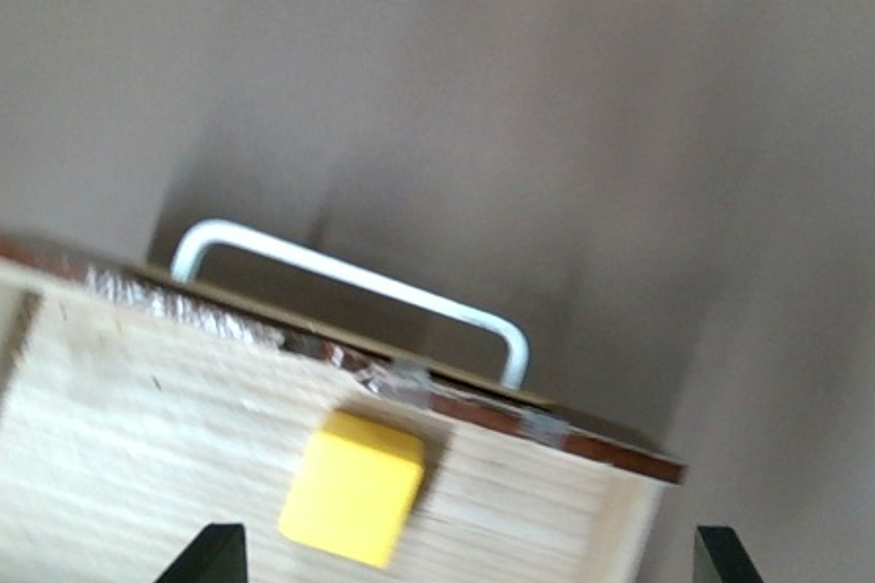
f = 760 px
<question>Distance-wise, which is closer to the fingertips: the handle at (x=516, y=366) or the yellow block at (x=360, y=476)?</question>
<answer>Comparing distances from the fingertips to the handle at (x=516, y=366) and to the yellow block at (x=360, y=476), the shorter one belongs to the yellow block.</answer>
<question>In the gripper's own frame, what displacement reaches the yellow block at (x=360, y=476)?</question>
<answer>The TCP reaches the yellow block at (x=360, y=476) after a tool-frame translation of 2.4 inches left, 2.0 inches down and 6.8 inches forward.</answer>
